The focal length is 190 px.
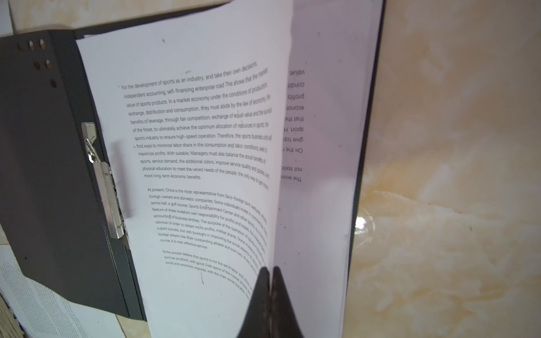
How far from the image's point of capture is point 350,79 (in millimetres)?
114

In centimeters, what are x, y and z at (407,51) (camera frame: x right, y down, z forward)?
(7.7, -6.2, 10.5)

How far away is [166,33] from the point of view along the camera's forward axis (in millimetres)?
136

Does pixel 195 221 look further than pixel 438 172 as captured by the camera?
Yes

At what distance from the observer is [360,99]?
4.56 inches

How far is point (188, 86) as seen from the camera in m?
0.14

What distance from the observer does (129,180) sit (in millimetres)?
181

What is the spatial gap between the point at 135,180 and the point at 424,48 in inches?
9.26

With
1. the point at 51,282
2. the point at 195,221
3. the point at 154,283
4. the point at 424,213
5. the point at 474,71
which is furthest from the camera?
the point at 51,282

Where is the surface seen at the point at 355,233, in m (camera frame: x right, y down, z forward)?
(0.064, 0.044, 0.140)

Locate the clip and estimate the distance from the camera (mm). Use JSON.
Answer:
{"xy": [104, 190], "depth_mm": 166}

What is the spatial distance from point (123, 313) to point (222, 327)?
0.16 m

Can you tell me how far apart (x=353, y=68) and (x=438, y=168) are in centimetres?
7.8

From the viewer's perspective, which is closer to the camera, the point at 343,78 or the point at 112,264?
the point at 343,78

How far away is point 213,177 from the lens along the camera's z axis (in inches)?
6.13

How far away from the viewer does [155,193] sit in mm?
176

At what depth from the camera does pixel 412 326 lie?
147 mm

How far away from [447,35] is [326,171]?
92 mm

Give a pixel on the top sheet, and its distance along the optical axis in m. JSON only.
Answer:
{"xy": [199, 164], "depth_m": 0.156}
